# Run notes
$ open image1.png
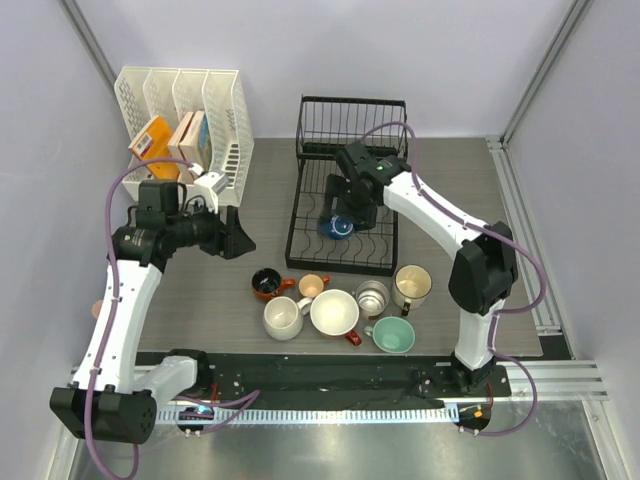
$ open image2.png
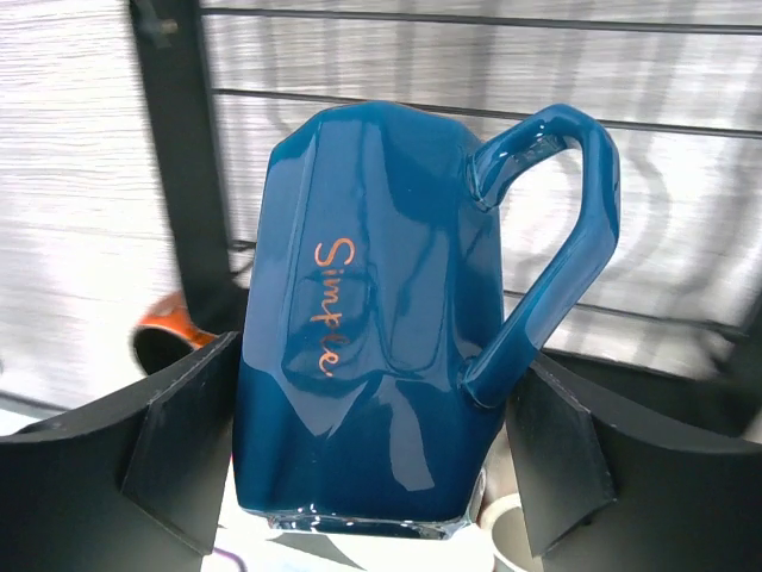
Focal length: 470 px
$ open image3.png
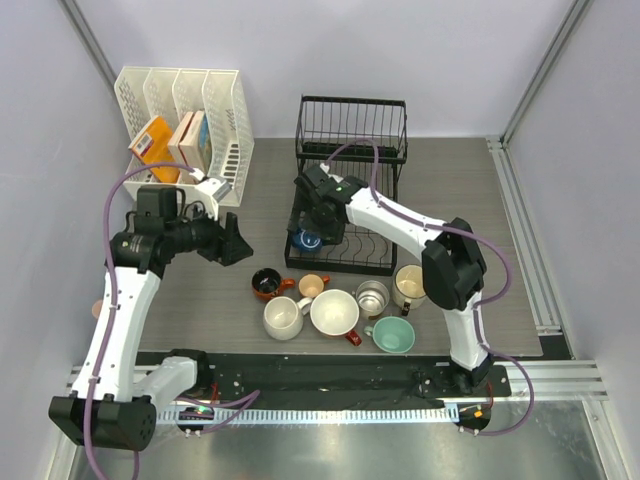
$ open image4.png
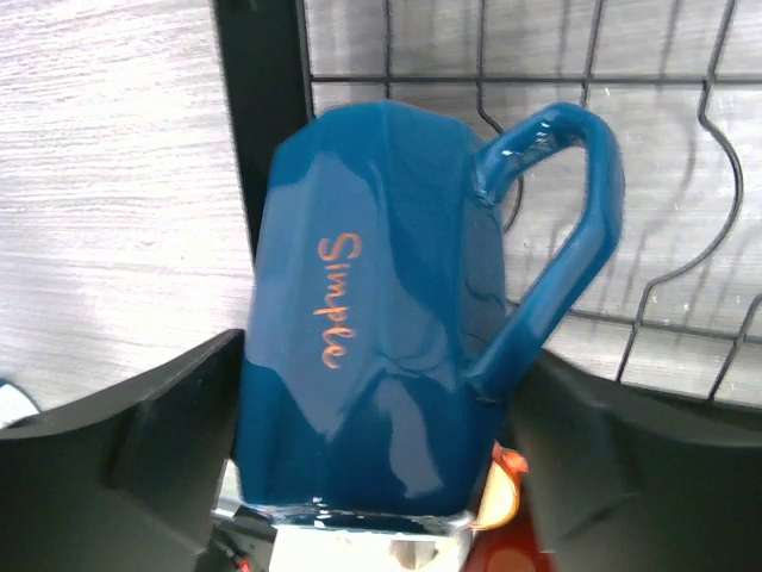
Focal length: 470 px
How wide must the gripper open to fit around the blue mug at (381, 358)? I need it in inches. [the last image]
2.8 in.

